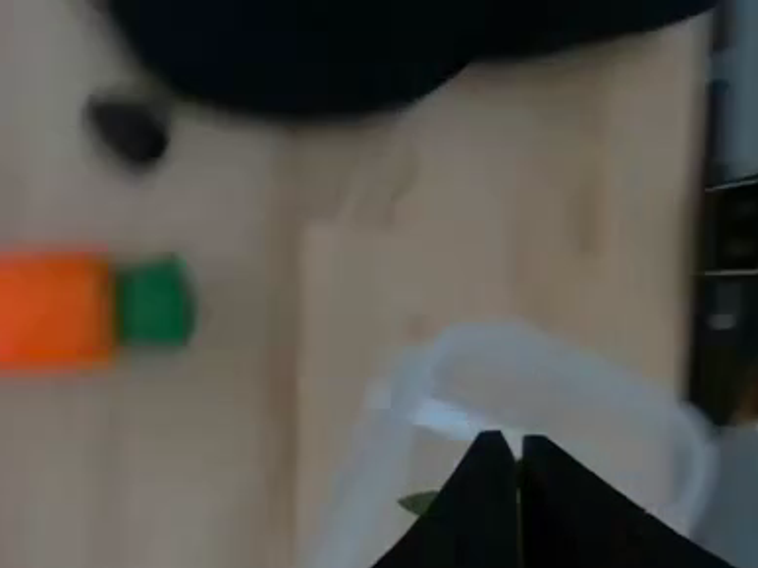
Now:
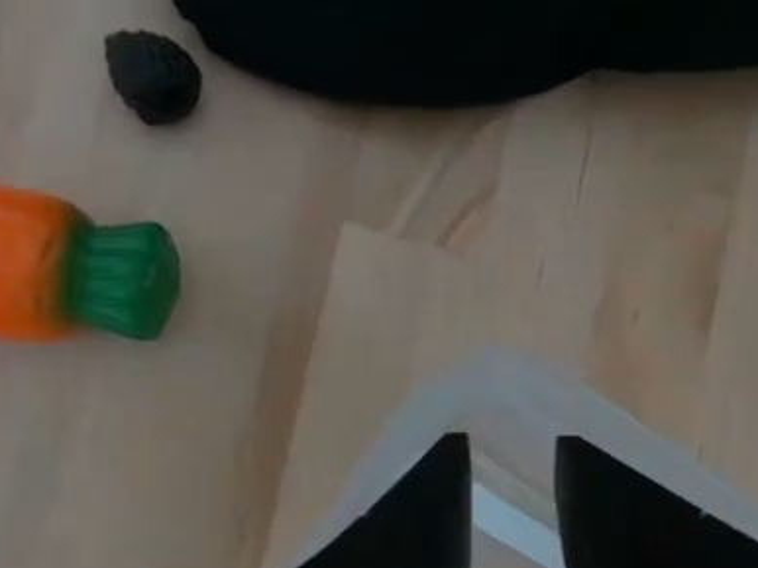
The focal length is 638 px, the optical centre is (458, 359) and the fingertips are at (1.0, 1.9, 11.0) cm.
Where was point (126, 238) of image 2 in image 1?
[155, 276]
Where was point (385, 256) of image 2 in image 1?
[343, 241]
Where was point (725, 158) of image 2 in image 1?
[587, 106]
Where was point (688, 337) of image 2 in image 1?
[575, 251]
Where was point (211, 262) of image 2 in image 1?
[208, 273]
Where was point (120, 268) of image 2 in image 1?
[158, 302]
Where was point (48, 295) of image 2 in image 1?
[95, 332]
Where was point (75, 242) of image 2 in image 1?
[119, 290]
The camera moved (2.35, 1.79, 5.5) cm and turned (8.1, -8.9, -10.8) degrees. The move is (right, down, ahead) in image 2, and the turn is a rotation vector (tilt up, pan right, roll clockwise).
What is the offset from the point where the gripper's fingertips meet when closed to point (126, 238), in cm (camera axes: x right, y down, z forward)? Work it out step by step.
Same point in image 1: (155, 276)
Lens distortion: small
Without the rotation = (155, 276) rotated by (-8.1, 8.9, 10.8) degrees = (283, 326)
Shift in x = 283 − 126 = 157 px
Pixels from centre = 283 − 458 = -175 px
Depth = (focal length × move right − pixels from centre × move ahead) / shift = (638 × 2.35 − (-175) × 5.5) / 157 = (1499.3 − (-962.5)) / 157 = 2461.8 / 157 = 15.7 cm
Right of the camera = (x − centre x) × depth / focal length = (126 − 458) × 15.7 / 638 = -8.2 cm
Down from the camera = (y − centre y) × depth / focal length = (238 − 359) × 15.7 / 638 = -3.0 cm
From the fingertips = (right, down, depth) − fingertips = (-8.2, -3.0, 15.7) − (1.0, 1.9, 11.0) = (-9.2, -4.9, 4.7) cm
Would the fingertips close on that exact spot? no
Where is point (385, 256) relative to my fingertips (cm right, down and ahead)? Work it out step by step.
Same point in image 1: (343, 241)
Lens distortion: small
Without the rotation = (343, 241) rotated by (-8.1, 8.9, 10.8) degrees = (459, 324)
Shift in x = 459 − 385 = 74 px
Pixels from centre = 459 − 458 = 1 px
Depth = (focal length × move right − pixels from centre × move ahead) / shift = (638 × 2.35 − 1 × 5.5) / 74 = (1499.3 − 5.5) / 74 = 1493.8 / 74 = 20.2 cm
Right of the camera = (x − centre x) × depth / focal length = (385 − 458) × 20.2 / 638 = -2.3 cm
Down from the camera = (y − centre y) × depth / focal length = (256 − 359) × 20.2 / 638 = -3.3 cm
From the fingertips = (right, down, depth) − fingertips = (-2.3, -3.3, 20.2) − (1.0, 1.9, 11.0) = (-3.3, -5.2, 9.2) cm
Would the fingertips close on that exact spot? no
